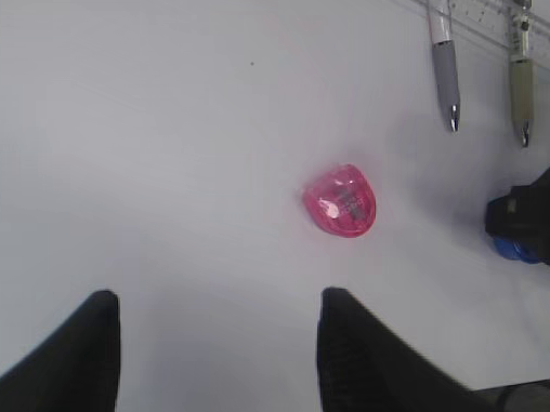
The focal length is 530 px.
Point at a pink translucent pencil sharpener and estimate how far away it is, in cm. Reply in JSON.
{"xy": [340, 197], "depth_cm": 31.7}
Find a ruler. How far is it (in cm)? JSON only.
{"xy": [480, 10], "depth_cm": 34.2}
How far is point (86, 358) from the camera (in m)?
0.092
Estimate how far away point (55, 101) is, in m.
0.301
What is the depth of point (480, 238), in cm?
34.8
